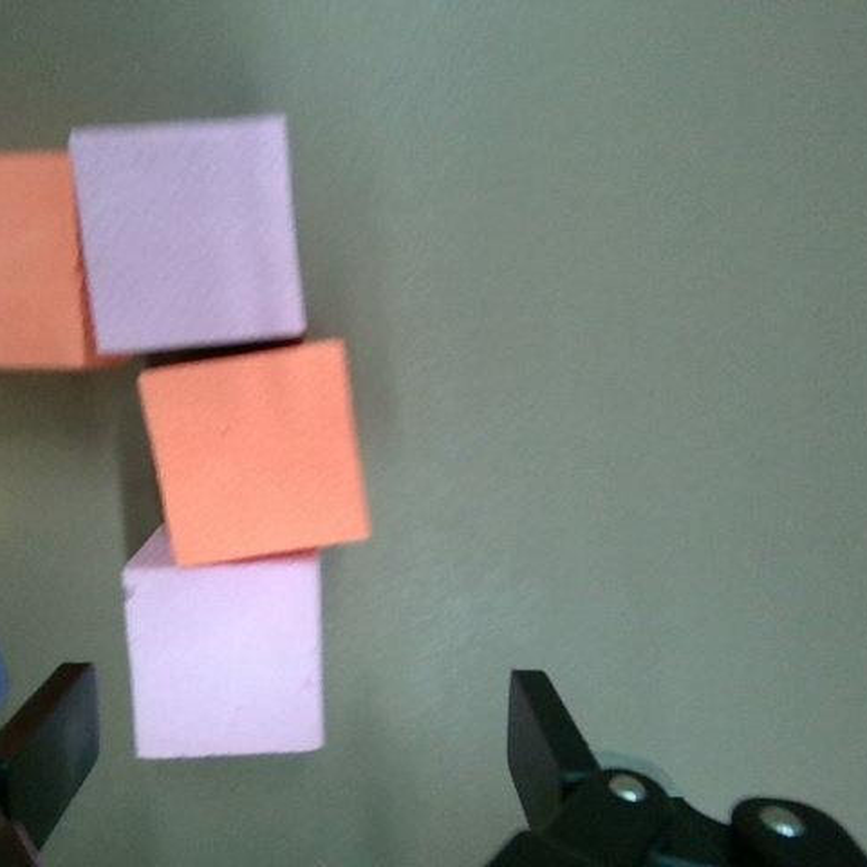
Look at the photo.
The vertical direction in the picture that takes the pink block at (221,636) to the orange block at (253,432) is up.
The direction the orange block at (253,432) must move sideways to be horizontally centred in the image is right.
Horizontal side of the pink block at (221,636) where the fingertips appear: right
